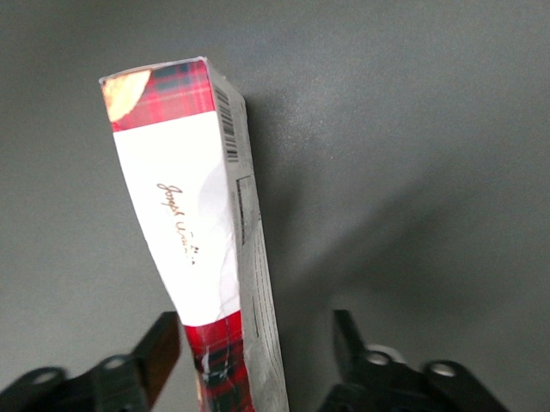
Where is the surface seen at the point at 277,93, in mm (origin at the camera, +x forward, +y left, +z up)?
(200, 0, 71)

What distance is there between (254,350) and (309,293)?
69mm

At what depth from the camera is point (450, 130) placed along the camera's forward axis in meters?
0.191

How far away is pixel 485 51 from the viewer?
18.2 centimetres

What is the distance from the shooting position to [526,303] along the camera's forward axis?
201mm

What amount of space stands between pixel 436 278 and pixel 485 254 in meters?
0.032

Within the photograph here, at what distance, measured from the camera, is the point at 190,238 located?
5.08 inches

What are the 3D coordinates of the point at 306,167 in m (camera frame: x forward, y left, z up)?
(0.205, -0.018, 0.026)

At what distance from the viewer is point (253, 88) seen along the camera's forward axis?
0.662 ft

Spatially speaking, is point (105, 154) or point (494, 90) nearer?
point (494, 90)

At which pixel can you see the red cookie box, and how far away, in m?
[193, 232], 0.129 m

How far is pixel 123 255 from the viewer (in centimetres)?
23.2

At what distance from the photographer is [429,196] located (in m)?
0.198

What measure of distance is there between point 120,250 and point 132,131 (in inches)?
5.31

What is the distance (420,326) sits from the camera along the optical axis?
0.695 ft

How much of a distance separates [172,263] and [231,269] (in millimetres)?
23

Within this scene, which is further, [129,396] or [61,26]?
[61,26]

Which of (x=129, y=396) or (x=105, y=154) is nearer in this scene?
(x=129, y=396)
